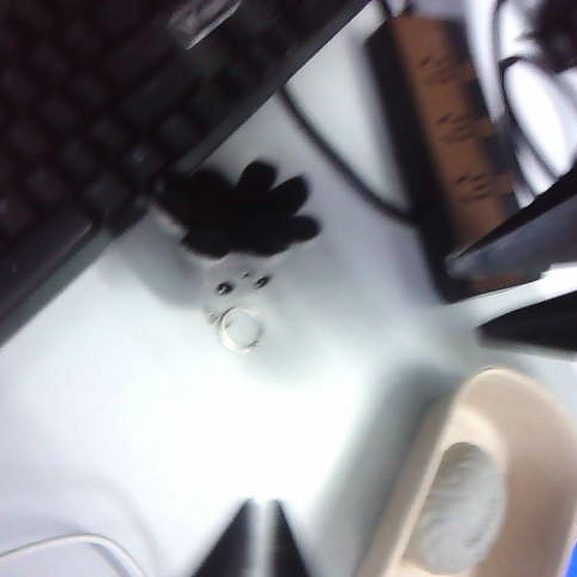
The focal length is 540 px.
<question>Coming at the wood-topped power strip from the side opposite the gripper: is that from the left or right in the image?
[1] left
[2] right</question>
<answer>[2] right</answer>
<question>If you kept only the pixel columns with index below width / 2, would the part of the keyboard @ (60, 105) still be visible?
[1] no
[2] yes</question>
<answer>[2] yes</answer>
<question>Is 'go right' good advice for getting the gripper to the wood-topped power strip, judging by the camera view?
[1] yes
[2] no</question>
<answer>[1] yes</answer>
